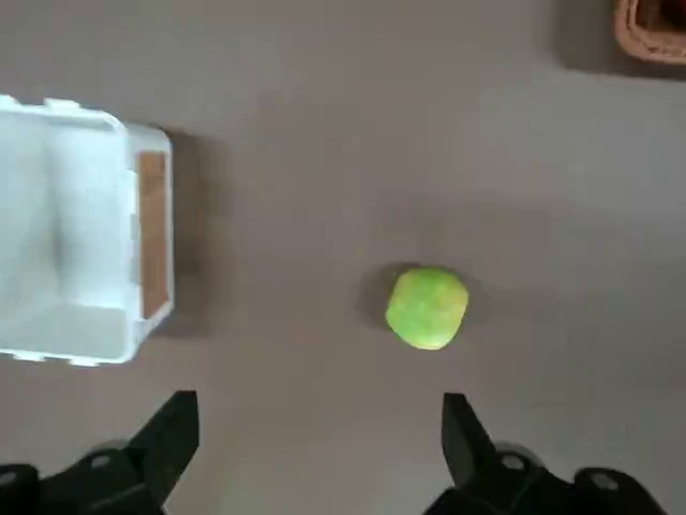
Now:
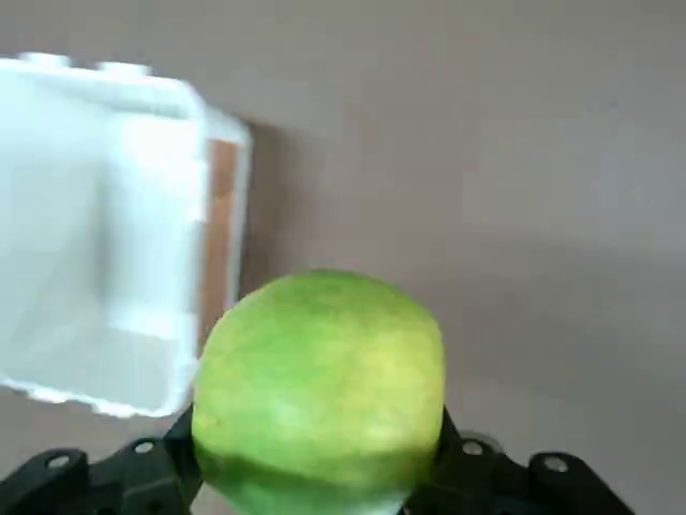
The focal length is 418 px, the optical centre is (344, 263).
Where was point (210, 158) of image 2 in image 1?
[136, 169]
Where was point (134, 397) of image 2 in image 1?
[98, 351]
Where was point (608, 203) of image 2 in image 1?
[441, 182]
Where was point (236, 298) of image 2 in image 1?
[173, 273]
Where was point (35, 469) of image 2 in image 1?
on the gripper
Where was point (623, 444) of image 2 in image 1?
[469, 356]
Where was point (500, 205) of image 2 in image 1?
[365, 188]
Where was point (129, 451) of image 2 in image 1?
on the gripper
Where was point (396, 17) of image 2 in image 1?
[274, 49]
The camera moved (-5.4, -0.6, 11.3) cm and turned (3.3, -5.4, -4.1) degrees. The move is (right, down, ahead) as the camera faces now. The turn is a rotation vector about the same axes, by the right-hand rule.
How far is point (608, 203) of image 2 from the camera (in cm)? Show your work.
Match in image 1: (441, 182)
Lens distortion: small
With the camera's turn undone = (441, 182) rotated by (-3.3, 5.4, 4.1) degrees = (487, 214)
Shift in x = 487 - 608 = -121 px
Pixels from centre = 487 - 344 = 143 px
Depth = (focal length * move right - pixels from centre * move ahead) / shift = (418 * (-5.4) - 143 * 11.3) / (-121) = (-2257.2 - 1615.9) / (-121) = -3873.1 / (-121) = 32.0 cm
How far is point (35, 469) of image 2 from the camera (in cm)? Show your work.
Match in image 1: it moves with the camera, so can't triangulate
Estimated depth ≈ 9.3 cm
